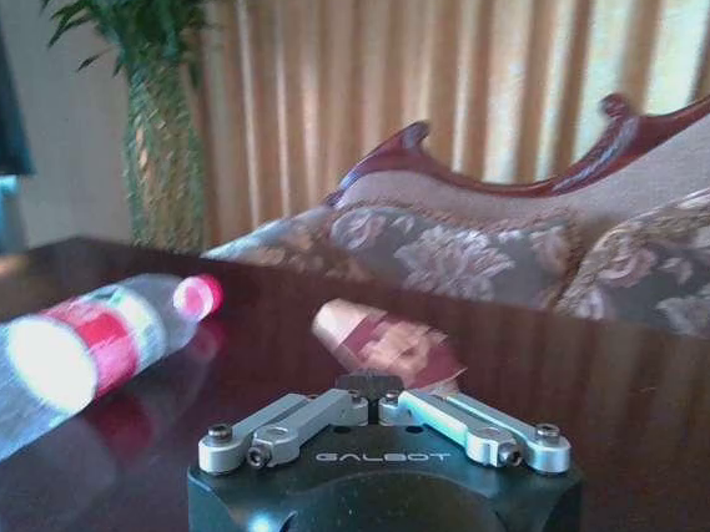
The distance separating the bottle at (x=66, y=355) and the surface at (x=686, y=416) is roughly 34.3 centimeters.
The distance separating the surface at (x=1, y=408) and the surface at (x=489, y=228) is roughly 129.3 centimeters.
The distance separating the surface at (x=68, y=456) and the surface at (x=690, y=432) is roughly 33.0 centimeters.
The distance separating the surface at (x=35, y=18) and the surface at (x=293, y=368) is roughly 259.7 centimeters.
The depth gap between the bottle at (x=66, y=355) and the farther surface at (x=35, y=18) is 190.5 centimeters.
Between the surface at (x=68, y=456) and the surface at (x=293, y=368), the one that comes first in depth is the surface at (x=68, y=456).
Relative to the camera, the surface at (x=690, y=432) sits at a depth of 26.2 centimeters.
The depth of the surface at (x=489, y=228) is 138.6 centimeters.
